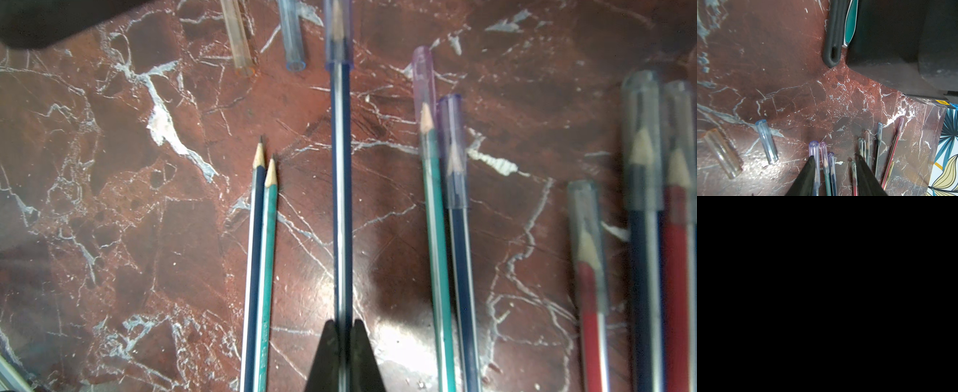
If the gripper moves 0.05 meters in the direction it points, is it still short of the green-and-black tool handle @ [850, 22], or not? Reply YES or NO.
YES
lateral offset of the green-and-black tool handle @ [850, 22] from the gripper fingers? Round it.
right by 0.02 meters
